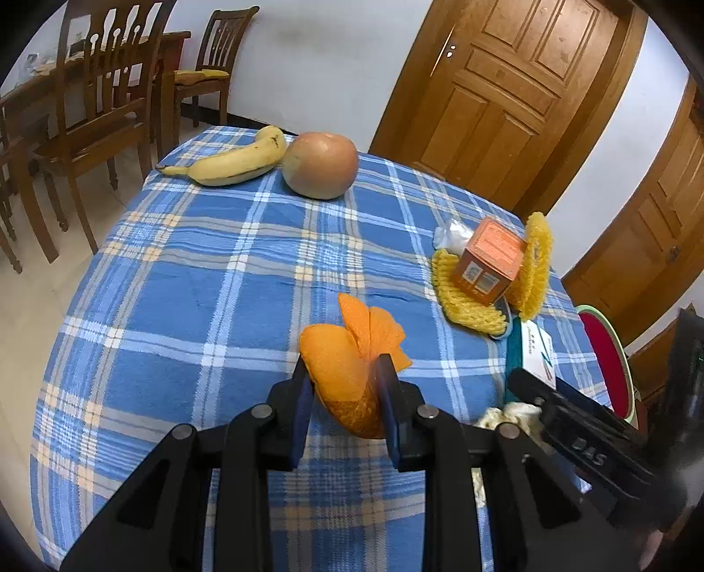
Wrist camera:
<question>Which of these is closer to the viewer: the round reddish fruit near [320, 165] or point [190, 257]?</question>
<answer>Point [190, 257]</answer>
<question>Which of these is closer to the viewer: the banana near [238, 165] or the orange peel near [348, 357]?</question>
<answer>The orange peel</answer>
<question>Which of these is closer to the viewer: point [548, 244] or point [350, 138]?</question>
<answer>Point [548, 244]</answer>
<question>Which of these is closer to the viewer: point [355, 140] or the blue plaid tablecloth near [185, 282]?</question>
<answer>The blue plaid tablecloth near [185, 282]</answer>
<question>Which of these is closer to the viewer: point [171, 277] or point [166, 372]?</question>
<answer>Point [166, 372]</answer>
<question>So how far is the orange peel near [348, 357] from the blue plaid tablecloth near [185, 282] (m)?</question>
<answer>0.119 m</answer>
<question>Estimate the real-world distance between the banana near [238, 165] and the round reddish fruit near [320, 165]. Answer in m.</question>
<answer>0.076 m</answer>
<question>Please give distance of point [171, 277] from point [355, 140]. Answer in m.</question>
<answer>1.416 m</answer>
